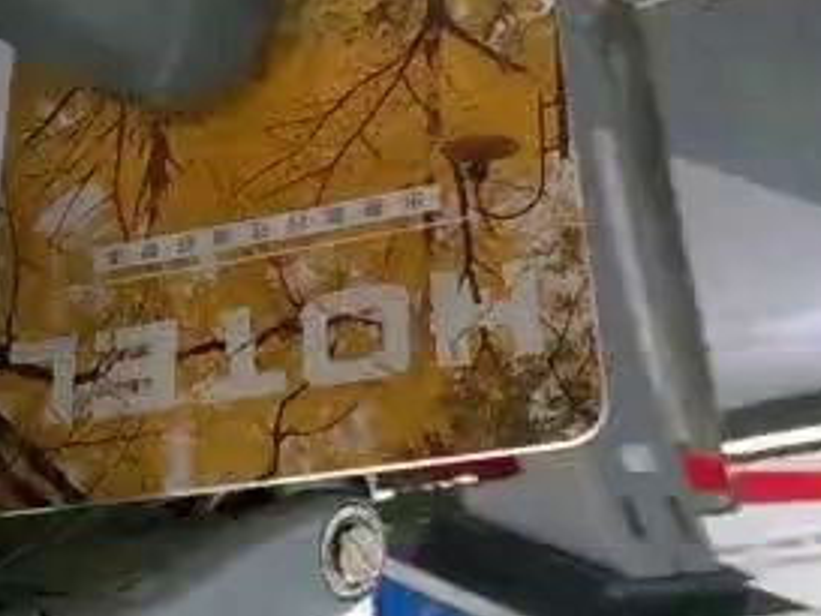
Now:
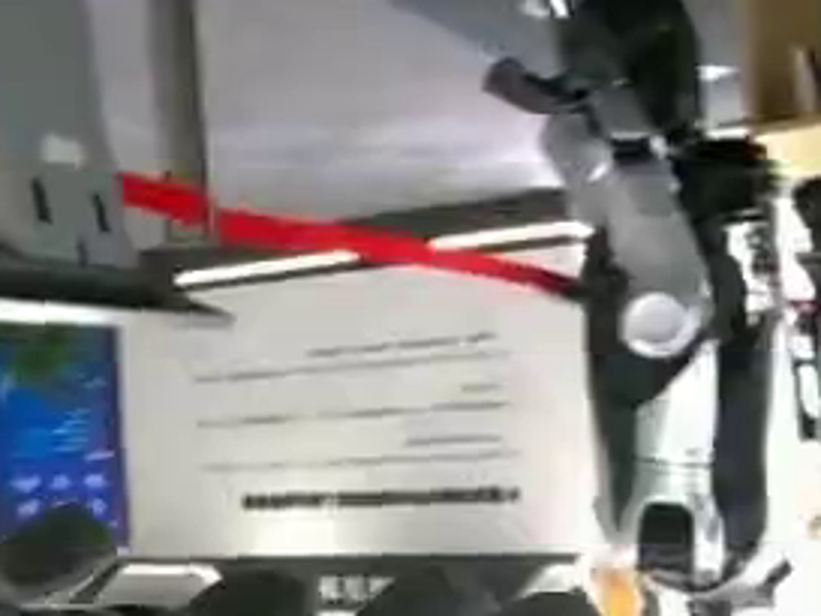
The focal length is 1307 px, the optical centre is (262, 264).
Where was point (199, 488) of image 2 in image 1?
out of view
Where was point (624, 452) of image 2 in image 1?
out of view
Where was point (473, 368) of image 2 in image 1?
out of view
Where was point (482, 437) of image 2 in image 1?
out of view
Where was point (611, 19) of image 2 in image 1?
out of view
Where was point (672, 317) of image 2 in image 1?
out of view
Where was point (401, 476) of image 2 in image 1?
out of view
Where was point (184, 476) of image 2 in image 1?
out of view
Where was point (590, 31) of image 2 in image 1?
out of view
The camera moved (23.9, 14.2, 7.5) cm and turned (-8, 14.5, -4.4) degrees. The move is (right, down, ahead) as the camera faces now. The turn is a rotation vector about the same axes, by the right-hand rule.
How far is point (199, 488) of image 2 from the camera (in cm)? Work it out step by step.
Same point in image 1: out of view, so can't triangulate
Depth by eye ≈ 835.7 cm
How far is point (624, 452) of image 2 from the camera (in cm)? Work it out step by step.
Same point in image 1: out of view, so can't triangulate
Depth by eye ≈ 166.3 cm
